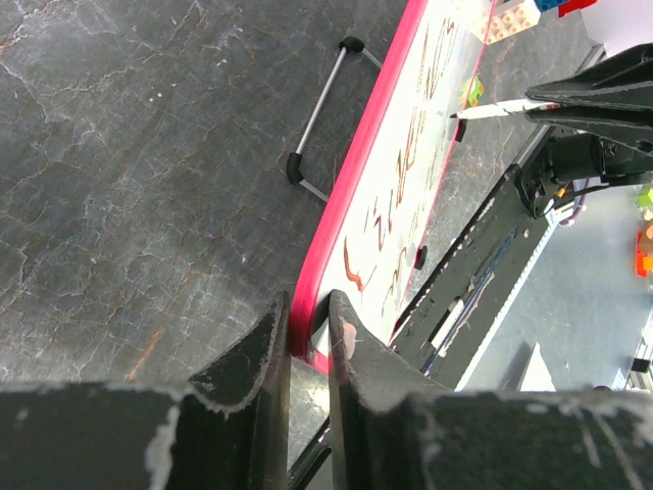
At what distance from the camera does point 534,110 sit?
0.32 meters

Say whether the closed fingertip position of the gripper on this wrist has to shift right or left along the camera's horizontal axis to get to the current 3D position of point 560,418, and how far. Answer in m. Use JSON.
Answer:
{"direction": "right", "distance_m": 0.023}

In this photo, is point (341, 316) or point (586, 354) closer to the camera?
point (341, 316)

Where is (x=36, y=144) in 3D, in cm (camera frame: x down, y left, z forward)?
(-6.0, 17.4, 25.8)

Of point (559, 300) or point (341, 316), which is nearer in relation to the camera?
point (341, 316)

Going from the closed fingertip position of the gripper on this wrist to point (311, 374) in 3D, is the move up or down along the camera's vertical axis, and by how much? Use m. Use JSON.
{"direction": "down", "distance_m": 0.093}

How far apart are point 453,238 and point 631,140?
23.7cm

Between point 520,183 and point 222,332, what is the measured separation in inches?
17.44

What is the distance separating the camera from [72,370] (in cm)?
26.8

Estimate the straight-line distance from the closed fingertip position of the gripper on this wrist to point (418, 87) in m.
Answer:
0.10

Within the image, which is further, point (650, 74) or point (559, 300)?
point (559, 300)

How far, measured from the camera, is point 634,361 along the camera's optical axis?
0.84 meters

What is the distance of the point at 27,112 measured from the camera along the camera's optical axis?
0.837ft

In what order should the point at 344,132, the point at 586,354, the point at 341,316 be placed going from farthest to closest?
the point at 586,354
the point at 344,132
the point at 341,316

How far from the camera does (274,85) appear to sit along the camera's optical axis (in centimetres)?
36.1

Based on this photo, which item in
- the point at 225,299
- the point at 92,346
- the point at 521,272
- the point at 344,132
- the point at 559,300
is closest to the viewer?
the point at 92,346

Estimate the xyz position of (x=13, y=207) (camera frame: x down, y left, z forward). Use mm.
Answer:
(-22, 182, 250)

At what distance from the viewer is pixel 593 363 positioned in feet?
2.39

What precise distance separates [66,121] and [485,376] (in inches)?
19.89

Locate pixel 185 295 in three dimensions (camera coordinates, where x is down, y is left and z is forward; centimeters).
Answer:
(3.6, 10.1, 31.2)

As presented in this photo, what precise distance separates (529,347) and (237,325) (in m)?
0.44

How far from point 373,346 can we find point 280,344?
21mm

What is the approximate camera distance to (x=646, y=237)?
2.857ft

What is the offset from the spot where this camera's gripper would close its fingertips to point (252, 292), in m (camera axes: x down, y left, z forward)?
(0.018, 0.053, 0.197)

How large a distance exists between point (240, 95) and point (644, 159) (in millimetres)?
473

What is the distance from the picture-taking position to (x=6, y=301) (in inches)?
9.75

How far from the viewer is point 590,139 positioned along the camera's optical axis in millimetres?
582
